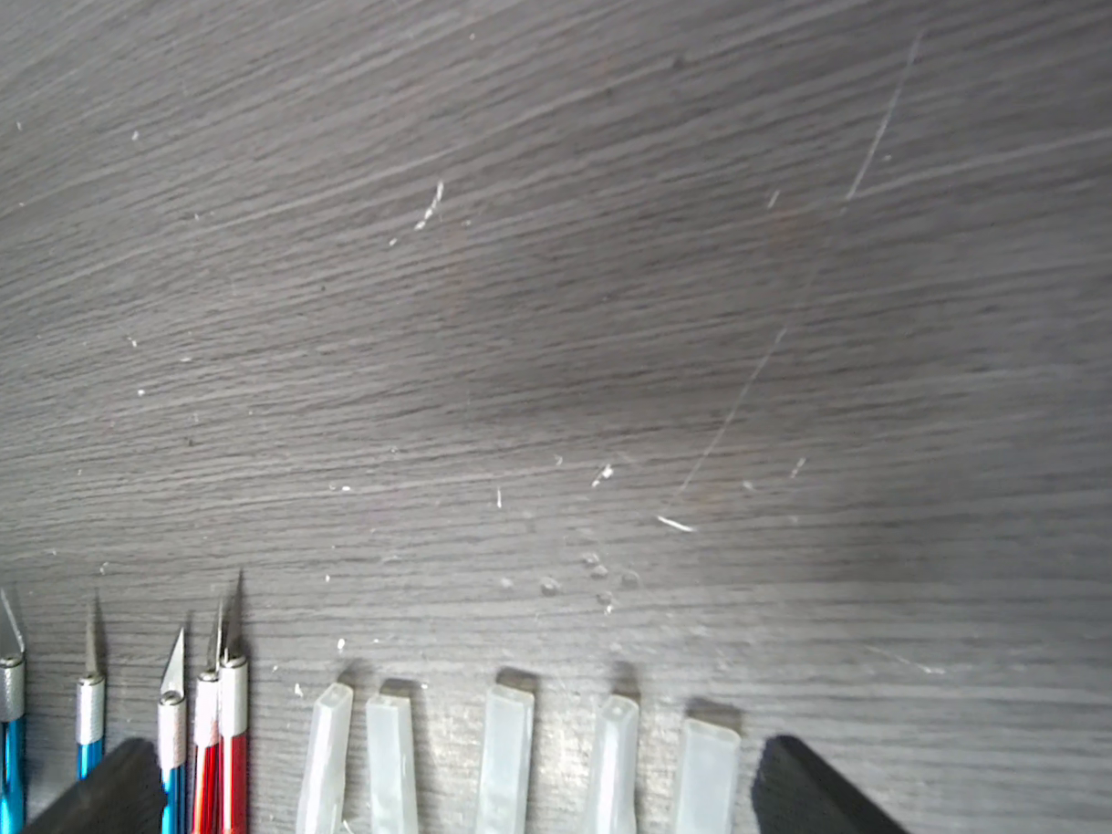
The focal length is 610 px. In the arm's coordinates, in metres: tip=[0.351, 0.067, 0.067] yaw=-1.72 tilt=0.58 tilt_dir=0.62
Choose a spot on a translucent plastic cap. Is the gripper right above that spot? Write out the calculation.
Translucent plastic cap: pixel (328, 734)
Where the gripper would land: (575, 632)
Error right in the picture: about -0.067 m
Error up in the picture: about -0.036 m
Picture right, in the arm's axes = (cos(yaw), sin(yaw)) = (cos(-1.72), sin(-1.72)) = (-0.149, -0.989)
Picture up, in the arm's axes = (-sin(yaw), cos(yaw)) = (0.989, -0.149)
Move = error right * picture right + error up * picture up = -0.067 * (-0.149, -0.989) + (-0.036) * (0.989, -0.149) = (-0.026, 0.072) m
New position = tip + move = (0.351, 0.067) + (-0.026, 0.072) = (0.325, 0.139) m
Distance to move = sqrt((-0.026)^2 + 0.072^2) = 0.077 m
Lined up (within 0.02 m)? 0.077 >= 0.02, so no
